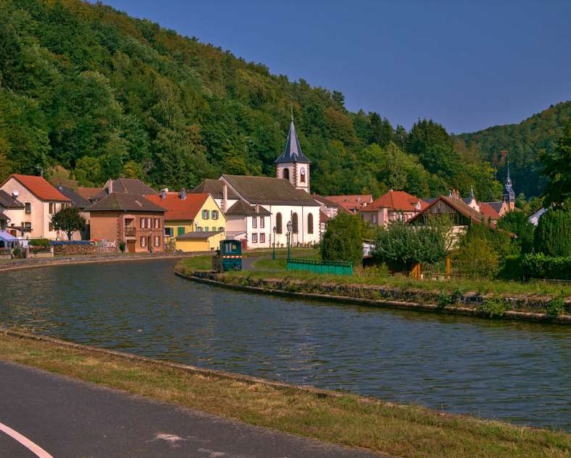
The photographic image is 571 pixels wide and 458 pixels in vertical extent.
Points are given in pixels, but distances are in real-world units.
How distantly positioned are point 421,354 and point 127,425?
39.7 ft

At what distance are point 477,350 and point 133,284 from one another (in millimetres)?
30909

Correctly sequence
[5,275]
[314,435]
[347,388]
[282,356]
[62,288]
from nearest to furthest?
[314,435] → [347,388] → [282,356] → [62,288] → [5,275]

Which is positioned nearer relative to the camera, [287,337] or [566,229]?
[287,337]

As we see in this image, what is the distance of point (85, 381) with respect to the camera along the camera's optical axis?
49.9 ft

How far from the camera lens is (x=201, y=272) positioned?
5534cm

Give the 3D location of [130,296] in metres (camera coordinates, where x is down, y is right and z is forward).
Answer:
(3.59, -8.20, 40.78)

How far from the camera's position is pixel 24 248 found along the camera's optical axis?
76.8 metres

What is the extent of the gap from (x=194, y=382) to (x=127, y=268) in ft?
176

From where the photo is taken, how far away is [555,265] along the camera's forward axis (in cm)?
3622

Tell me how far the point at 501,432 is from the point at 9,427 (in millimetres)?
7223

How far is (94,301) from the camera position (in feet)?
125

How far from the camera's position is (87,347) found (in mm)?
20438

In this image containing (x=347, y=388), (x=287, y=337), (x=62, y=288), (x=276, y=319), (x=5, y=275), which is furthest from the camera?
(x=5, y=275)

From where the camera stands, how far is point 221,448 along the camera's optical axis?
10.3 meters

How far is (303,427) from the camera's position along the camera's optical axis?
1144cm

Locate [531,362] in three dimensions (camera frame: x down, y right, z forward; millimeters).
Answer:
(3536, 6506, 20344)

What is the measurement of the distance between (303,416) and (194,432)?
1875 mm

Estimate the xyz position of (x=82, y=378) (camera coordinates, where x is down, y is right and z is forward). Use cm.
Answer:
(302, -410, 1552)

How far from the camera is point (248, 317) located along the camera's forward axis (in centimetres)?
3225

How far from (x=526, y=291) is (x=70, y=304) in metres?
20.7

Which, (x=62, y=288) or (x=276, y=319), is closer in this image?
(x=276, y=319)

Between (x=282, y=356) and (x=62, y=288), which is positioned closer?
(x=282, y=356)
